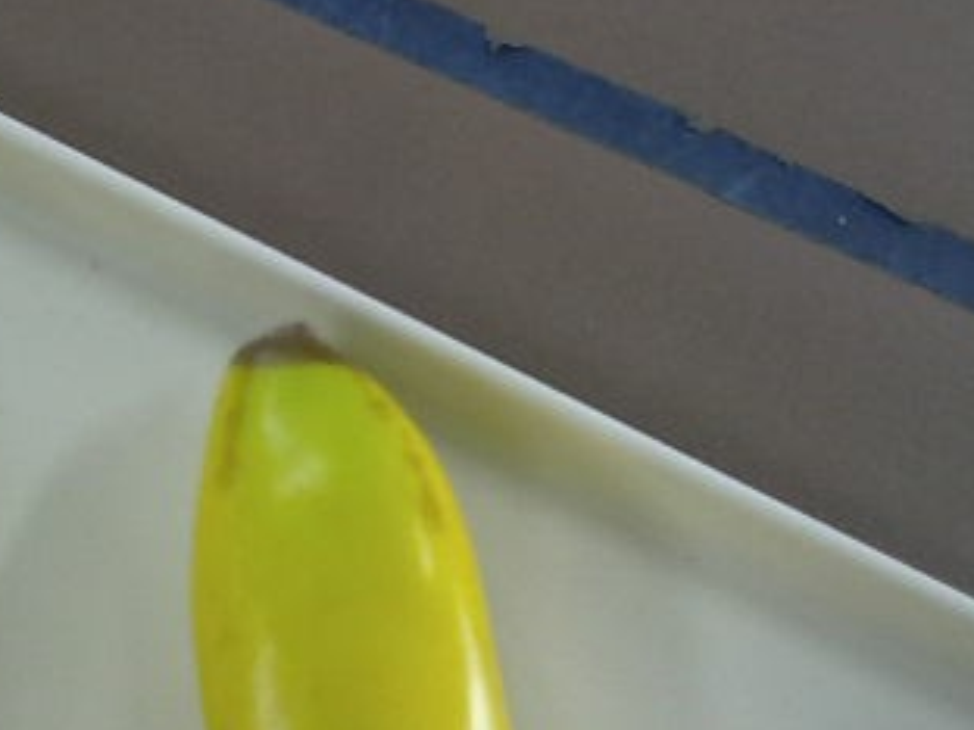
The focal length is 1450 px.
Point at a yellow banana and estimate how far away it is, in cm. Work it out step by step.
Pixel: (341, 625)
Edge pixels: (202, 707), (495, 657)
Span in the image = sqrt((495 - 202)^2 + (707 - 657)^2) = 297 px
Real span: about 3.5 cm
Depth = focal length * real span / span in the image = 1450 * 3.5 / 297 = 17.1 cm
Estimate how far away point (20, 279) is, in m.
0.20
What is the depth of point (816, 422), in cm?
20.5
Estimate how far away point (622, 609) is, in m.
0.20
